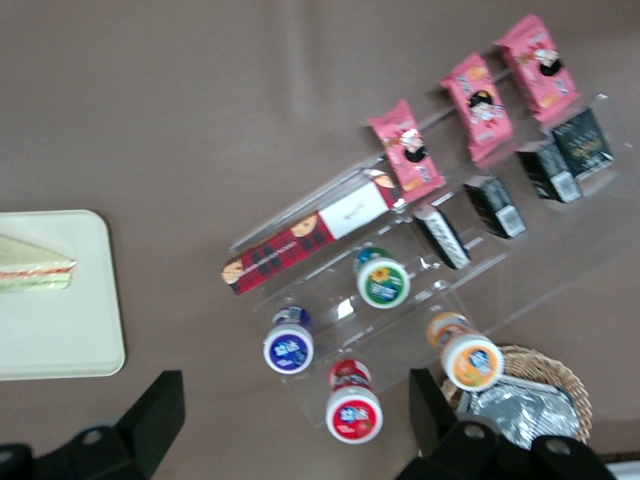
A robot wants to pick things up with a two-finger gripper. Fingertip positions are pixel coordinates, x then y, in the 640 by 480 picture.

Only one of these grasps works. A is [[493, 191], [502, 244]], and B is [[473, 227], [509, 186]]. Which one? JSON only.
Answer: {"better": "B", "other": "finger_hits_object"}

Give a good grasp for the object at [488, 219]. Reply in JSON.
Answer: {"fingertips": [[458, 205], [526, 210]]}

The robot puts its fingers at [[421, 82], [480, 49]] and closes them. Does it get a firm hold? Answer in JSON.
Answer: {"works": false, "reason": "slips"}

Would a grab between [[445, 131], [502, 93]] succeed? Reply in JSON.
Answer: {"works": true}

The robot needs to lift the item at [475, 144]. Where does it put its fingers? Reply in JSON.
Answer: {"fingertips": [[445, 125], [501, 98]]}

